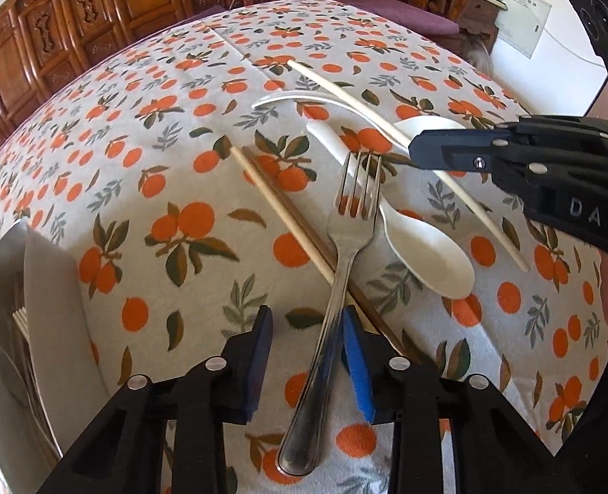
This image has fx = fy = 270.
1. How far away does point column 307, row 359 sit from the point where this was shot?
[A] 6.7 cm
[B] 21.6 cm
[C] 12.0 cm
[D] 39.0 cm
C
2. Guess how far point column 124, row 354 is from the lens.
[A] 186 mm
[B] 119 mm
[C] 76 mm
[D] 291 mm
B
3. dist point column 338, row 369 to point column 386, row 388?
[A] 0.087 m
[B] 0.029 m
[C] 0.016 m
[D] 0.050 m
D
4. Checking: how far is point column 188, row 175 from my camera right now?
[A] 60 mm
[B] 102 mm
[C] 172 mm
C
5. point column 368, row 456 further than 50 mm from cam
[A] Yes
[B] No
A
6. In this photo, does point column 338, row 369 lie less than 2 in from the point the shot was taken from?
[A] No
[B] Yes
A
